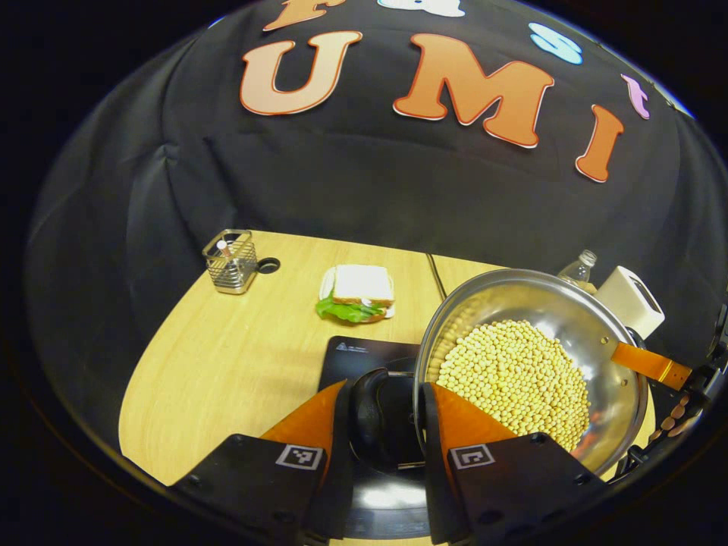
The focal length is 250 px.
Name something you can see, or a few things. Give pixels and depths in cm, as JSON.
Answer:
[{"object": "pot", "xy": [528, 364], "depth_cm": 16.7}]

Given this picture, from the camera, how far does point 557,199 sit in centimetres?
48.3

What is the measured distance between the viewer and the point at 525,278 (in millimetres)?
191

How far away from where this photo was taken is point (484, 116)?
0.380 metres

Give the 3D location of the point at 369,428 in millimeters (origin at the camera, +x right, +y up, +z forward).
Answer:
(1, -84, 93)

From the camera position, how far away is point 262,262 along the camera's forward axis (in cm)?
51.3

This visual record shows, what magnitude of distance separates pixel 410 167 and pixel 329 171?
0.641 feet

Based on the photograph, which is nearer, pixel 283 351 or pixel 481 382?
pixel 481 382

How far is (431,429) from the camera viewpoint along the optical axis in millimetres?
76

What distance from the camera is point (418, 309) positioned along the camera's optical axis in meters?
0.440

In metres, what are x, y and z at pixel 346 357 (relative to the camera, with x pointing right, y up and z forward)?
(-0.025, -0.128, 0.306)

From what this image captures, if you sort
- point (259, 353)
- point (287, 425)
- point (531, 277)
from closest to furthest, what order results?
point (287, 425)
point (531, 277)
point (259, 353)

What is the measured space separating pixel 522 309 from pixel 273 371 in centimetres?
33.6

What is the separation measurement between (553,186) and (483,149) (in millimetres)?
240

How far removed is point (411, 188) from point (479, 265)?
11.32 inches

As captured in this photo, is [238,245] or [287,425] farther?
[238,245]

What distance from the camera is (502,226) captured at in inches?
22.49

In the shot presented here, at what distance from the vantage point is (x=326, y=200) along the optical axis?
60.0cm
